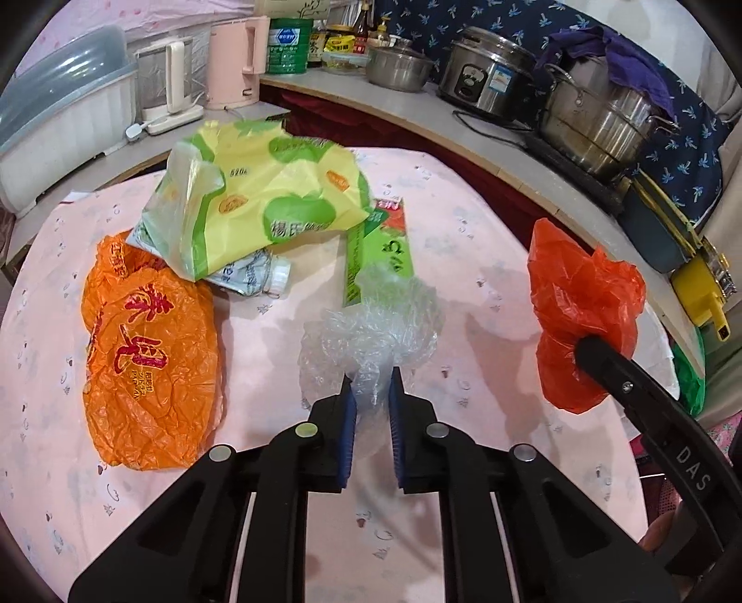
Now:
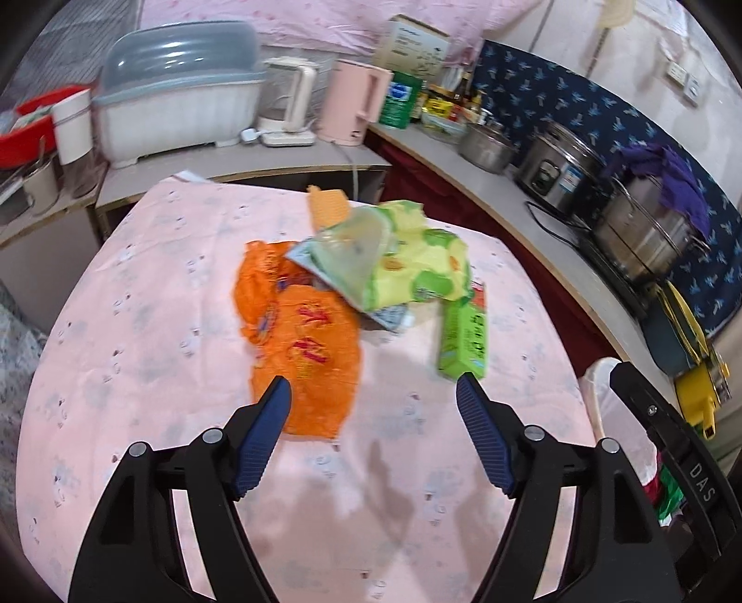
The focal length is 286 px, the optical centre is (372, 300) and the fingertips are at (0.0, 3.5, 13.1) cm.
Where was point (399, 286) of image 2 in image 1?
[244, 229]
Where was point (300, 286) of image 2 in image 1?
[137, 273]
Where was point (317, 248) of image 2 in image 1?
[148, 219]
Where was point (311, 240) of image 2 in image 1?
[145, 212]
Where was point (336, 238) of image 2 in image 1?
[165, 198]
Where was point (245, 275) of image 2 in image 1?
[95, 281]
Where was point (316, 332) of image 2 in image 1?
[149, 326]
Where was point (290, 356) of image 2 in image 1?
[119, 368]
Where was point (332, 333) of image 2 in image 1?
[170, 322]
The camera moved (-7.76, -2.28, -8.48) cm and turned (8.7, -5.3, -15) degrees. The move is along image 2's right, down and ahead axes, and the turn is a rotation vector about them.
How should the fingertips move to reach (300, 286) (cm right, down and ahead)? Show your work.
Match in image 1: (137, 273)
Lens distortion: too large to triangulate
Estimated depth: about 25.0 cm
Right of the camera = (x - centre x) * depth / focal length = (300 - 372) * 25.0 / 286 = -6.3 cm
Down from the camera = (y - centre y) * depth / focal length = (286 - 300) * 25.0 / 286 = -1.2 cm
From the fingertips = (right, down, depth) - fingertips = (-6.3, -1.2, 25.0) - (0.0, 3.5, 13.1) = (-6.3, -4.7, 11.9) cm
Would the fingertips close on that exact spot? no
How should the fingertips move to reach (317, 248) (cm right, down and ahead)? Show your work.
Match in image 1: (148, 219)
Lens distortion: too large to triangulate
Estimated depth: about 25.9 cm
Right of the camera: about -5.1 cm
Down from the camera: about -4.9 cm
From the fingertips = (right, down, depth) - fingertips = (-5.1, -4.9, 25.9) - (0.0, 3.5, 13.1) = (-5.1, -8.4, 12.8) cm
Would the fingertips close on that exact spot? no
